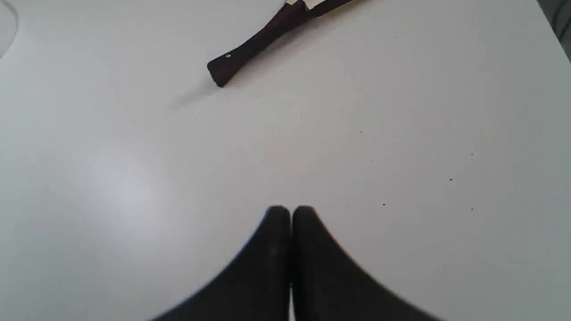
Tell me the distance from the viewpoint to pixel (212, 39). [m] Round it. Digits only.
=> 0.48
distance from camera to pixel (536, 113), in m? Round it. Digits only.
=> 0.36
I'd like the distance from the camera to pixel (333, 306). [m] Round it. Digits only.
=> 0.06
Depth-wise, which is further back, pixel (279, 111) or pixel (300, 229)?
=> pixel (279, 111)
I'm wondering how far pixel (212, 39) is from pixel (484, 113). [m] Round it. Digits only.
=> 0.30
Need depth of pixel (377, 177) from the camera. [m] Round it. Digits only.
=> 0.36
